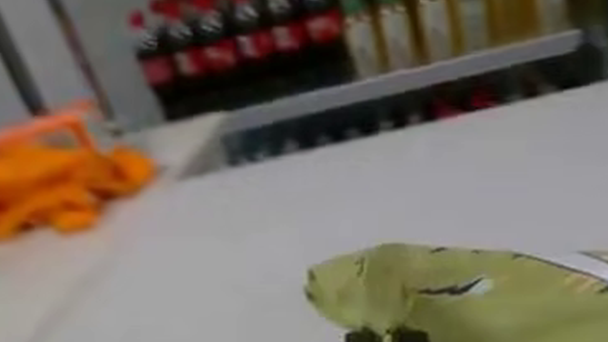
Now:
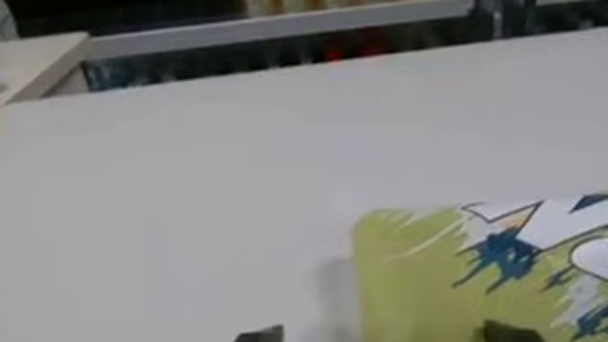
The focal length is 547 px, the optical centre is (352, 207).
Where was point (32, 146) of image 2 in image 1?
[197, 219]
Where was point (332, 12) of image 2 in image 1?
[439, 65]
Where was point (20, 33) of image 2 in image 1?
[168, 116]
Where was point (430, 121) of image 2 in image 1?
[551, 169]
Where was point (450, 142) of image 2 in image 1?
[573, 189]
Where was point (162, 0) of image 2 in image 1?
[283, 74]
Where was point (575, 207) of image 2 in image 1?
moved
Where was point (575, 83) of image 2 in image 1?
out of view
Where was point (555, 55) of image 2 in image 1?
out of view
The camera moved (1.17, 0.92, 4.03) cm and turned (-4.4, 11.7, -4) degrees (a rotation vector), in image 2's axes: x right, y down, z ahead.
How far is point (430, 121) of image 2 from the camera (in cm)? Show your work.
Match in image 1: (551, 169)
Lens distortion: small
Corrected for the turn = (551, 169) rotated by (4.4, -11.7, 4) degrees = (436, 139)
Shift in y = 139 - 121 = 18 px
Pixels from centre = 139 - 207 = -68 px
Depth = (focal length * move down - pixels from centre * move ahead) / shift = (547 * 0.92 - (-68) * 4.03) / 18 = (503.24 - (-274.04)) / 18 = 777.28 / 18 = 43.2 cm
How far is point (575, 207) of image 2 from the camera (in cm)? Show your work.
Match in image 1: it moved, so can't triangulate
Depth by eye ≈ 29.3 cm
